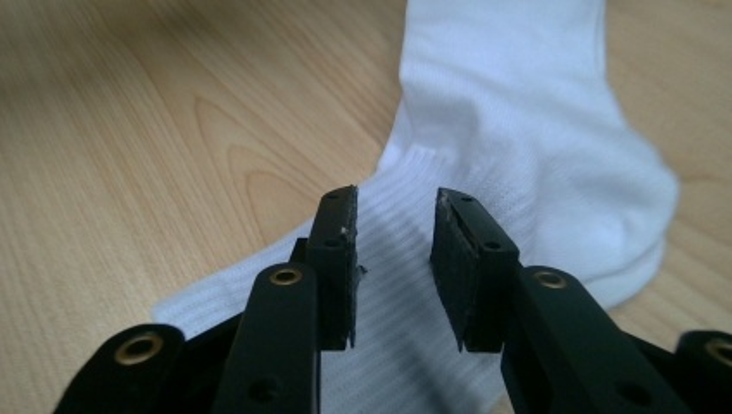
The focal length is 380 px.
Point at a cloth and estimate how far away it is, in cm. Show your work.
Position in the image: (511, 133)
Opposite edges: (361, 184), (662, 249)
Span in pixels = sqrt((662 - 361)^2 + (249 - 184)^2) = 308 px
True span: about 9.9 cm
Distance = focal length * true span / span in pixels = 380 * 9.9 / 308 = 12.2 cm
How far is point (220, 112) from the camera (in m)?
0.151
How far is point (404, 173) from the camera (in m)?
0.122
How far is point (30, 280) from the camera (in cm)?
11.9
